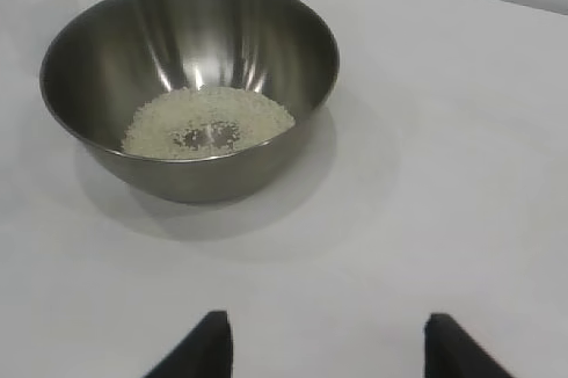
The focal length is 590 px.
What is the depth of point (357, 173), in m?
0.501
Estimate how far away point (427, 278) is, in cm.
43.2
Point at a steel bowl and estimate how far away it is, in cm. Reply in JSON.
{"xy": [195, 33], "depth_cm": 53.5}
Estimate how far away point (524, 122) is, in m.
0.548
